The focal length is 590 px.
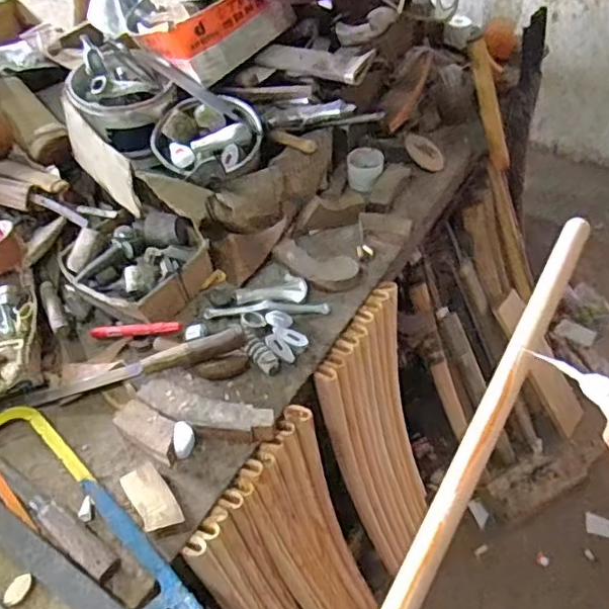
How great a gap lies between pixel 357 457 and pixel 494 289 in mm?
584

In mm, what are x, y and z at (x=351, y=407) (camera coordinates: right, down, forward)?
(75, 164, 944)

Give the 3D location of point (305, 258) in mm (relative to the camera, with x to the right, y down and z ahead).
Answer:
(1, -74, 948)

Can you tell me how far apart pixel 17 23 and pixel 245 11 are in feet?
2.764

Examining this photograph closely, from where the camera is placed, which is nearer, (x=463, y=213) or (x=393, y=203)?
(x=393, y=203)

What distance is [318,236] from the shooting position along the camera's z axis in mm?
1021

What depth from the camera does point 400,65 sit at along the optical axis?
3.871ft

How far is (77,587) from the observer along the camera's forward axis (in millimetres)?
639

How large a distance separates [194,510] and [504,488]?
3.061ft

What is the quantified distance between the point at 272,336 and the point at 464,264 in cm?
68.1

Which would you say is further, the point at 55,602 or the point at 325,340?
the point at 325,340

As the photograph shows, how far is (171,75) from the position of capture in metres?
1.022

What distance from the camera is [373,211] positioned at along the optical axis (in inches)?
40.37

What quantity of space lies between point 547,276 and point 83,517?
57.7cm

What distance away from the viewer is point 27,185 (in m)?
1.004

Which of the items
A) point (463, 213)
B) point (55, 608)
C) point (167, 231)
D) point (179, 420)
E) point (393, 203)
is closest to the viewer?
point (55, 608)

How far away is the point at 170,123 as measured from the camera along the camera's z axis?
3.152 feet

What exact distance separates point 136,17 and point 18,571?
3.137 ft

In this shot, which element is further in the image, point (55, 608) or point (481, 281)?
point (481, 281)

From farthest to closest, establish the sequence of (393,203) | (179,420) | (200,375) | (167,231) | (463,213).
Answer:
(463,213), (393,203), (167,231), (200,375), (179,420)

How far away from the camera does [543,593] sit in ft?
4.298

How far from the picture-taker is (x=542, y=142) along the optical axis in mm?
2258

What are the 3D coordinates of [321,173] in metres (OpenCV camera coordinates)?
(0.030, -0.235, 1.056)
